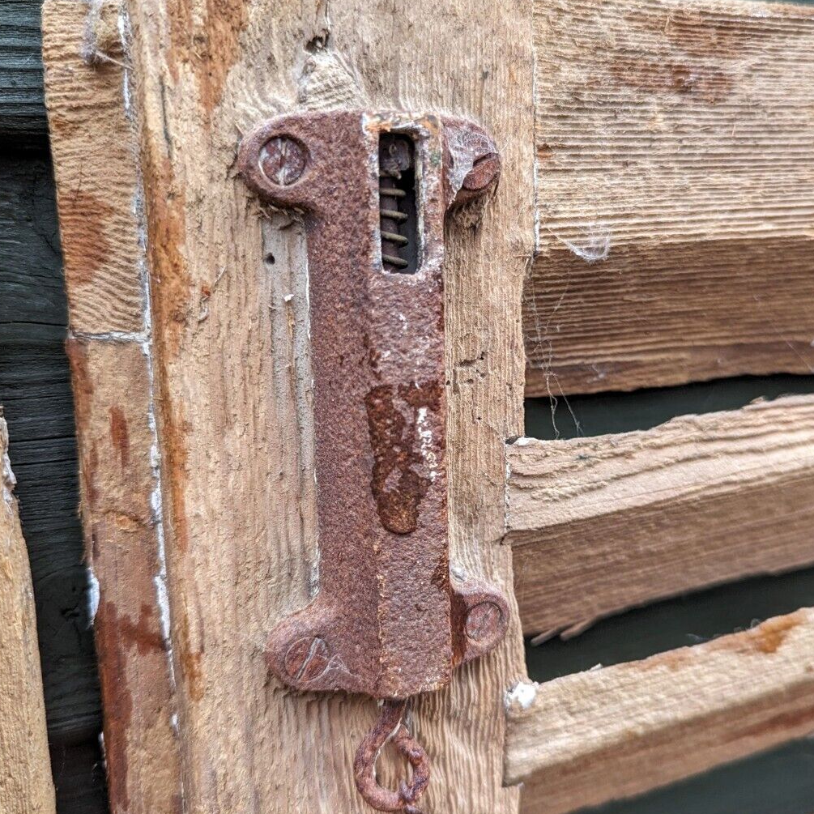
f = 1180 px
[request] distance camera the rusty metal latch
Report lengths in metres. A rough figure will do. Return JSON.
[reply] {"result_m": 0.18}
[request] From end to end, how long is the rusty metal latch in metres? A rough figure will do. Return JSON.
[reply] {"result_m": 0.09}
